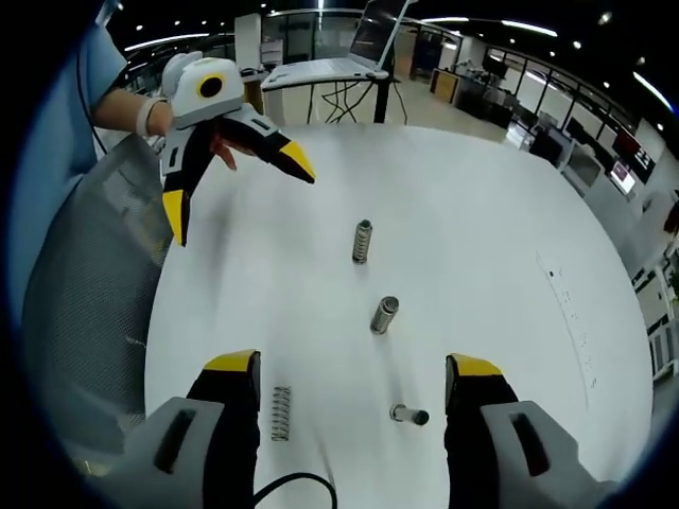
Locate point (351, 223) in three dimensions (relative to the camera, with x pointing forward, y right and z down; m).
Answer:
(0.286, 0.004, -0.047)

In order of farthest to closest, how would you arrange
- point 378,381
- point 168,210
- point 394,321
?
point 394,321
point 378,381
point 168,210

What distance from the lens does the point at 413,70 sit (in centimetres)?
386.7

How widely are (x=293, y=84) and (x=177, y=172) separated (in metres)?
0.34

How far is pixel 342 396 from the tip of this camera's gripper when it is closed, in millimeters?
72

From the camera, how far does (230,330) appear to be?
0.639 feet

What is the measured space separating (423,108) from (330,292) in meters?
3.94

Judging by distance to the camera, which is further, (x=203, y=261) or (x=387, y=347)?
(x=203, y=261)

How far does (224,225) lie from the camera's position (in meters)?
0.28

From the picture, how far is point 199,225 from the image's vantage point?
0.27 m

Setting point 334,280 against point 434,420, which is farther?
point 334,280

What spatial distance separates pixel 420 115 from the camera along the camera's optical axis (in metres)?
2.71

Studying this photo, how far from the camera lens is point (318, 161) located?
0.37 m

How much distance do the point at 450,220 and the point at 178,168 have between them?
0.34 m

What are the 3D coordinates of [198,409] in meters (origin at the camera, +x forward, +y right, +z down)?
(0.040, -0.040, 0.040)

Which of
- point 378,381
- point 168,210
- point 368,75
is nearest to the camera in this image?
point 168,210

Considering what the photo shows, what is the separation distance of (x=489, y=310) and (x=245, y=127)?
1.105 feet

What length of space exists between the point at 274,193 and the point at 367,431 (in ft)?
1.05

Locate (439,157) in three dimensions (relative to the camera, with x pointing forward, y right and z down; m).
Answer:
(0.420, 0.196, -0.219)

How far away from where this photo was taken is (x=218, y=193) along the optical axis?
1.038 feet

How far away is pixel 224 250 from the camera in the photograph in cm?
25.0

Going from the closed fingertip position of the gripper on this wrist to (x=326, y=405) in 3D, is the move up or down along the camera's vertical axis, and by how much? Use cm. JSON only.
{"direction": "down", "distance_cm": 6.3}

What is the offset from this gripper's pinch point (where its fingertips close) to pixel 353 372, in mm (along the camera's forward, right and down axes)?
(57, 1, 39)

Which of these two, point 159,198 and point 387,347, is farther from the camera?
point 159,198

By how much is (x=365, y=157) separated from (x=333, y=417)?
0.40m

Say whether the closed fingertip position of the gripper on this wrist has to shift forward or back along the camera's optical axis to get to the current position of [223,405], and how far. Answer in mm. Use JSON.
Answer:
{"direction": "back", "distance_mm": 79}

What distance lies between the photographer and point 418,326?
211 millimetres
